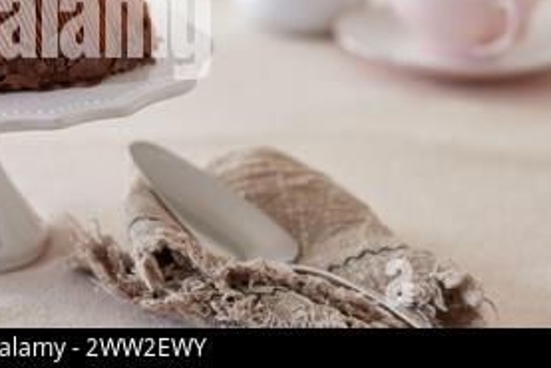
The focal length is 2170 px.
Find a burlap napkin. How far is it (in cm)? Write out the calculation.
Position in the image: (281, 291)
Edges: (78, 239), (476, 283)
Size in the image = √((476 − 78)² + (283 − 239)²) = 400 px
Physical size ≈ 17.0 cm
Distance from the camera = focal length × physical size ÷ size in the image = 2170 × 17.0 ÷ 400 = 92.2 cm
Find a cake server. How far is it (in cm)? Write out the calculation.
Position in the image: (233, 221)
Edges: (130, 150), (428, 325)
Size in the image = √((428 − 130)² + (325 − 150)²) = 346 px
Physical size ≈ 15.8 cm
Distance from the camera = focal length × physical size ÷ size in the image = 2170 × 15.8 ÷ 346 = 99.1 cm
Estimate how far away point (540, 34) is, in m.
1.288
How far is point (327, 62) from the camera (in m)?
1.274
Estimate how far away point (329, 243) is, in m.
0.970
